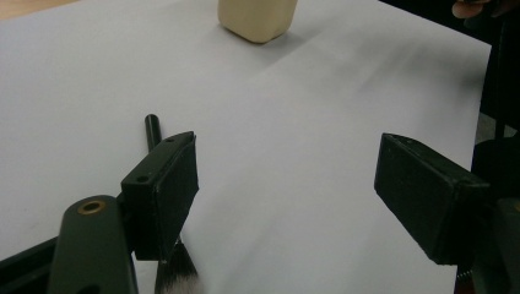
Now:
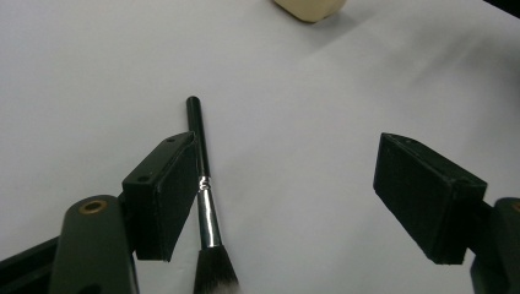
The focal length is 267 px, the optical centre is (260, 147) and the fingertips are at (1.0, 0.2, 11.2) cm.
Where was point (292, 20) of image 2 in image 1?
[243, 42]
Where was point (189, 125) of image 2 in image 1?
[148, 140]
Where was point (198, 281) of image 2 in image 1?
[158, 279]
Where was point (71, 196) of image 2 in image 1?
[33, 216]
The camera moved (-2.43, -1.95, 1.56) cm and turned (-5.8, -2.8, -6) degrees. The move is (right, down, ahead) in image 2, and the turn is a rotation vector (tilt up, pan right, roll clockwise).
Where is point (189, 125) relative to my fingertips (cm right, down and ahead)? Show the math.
In image 1: (148, 140)
Lens distortion: small
Without the rotation = (148, 140) rotated by (5.8, 2.8, 6) degrees = (165, 102)
Parallax in x = 165 - 189 = -24 px
Pixels from centre = 165 - 260 = -95 px
Depth = (focal length * move right - pixels from centre * move ahead) / parallax = (267 * (-2.43) - (-95) * 1.56) / (-24) = (-648.81 - (-148.2)) / (-24) = -500.61 / (-24) = 20.9 cm
Right of the camera = (x - centre x) * depth / focal length = (189 - 260) * 20.9 / 267 = -5.6 cm
Down from the camera = (y - centre y) * depth / focal length = (125 - 147) * 20.9 / 267 = -1.7 cm
From the fingertips = (right, down, depth) - fingertips = (-5.6, -1.7, 20.9) - (1.0, 0.2, 11.2) = (-6.6, -1.9, 9.7) cm
Would the fingertips close on that exact spot? no
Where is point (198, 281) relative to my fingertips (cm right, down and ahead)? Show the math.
In image 1: (158, 279)
Lens distortion: small
Without the rotation = (158, 279) rotated by (5.8, 2.8, 6) degrees = (165, 235)
Parallax in y = 235 - 281 = -46 px
Pixels from centre = 235 - 147 = 88 px
Depth = (focal length * move down - pixels from centre * move ahead) / parallax = (267 * (-1.95) - 88 * 1.56) / (-46) = (-520.65 - 137.28) / (-46) = -657.93 / (-46) = 14.3 cm
Right of the camera = (x - centre x) * depth / focal length = (198 - 260) * 14.3 / 267 = -3.3 cm
Down from the camera = (y - centre y) * depth / focal length = (281 - 147) * 14.3 / 267 = 7.2 cm
From the fingertips = (right, down, depth) - fingertips = (-3.3, 7.2, 14.3) - (1.0, 0.2, 11.2) = (-4.3, 7.0, 3.1) cm
Would the fingertips close on that exact spot? no
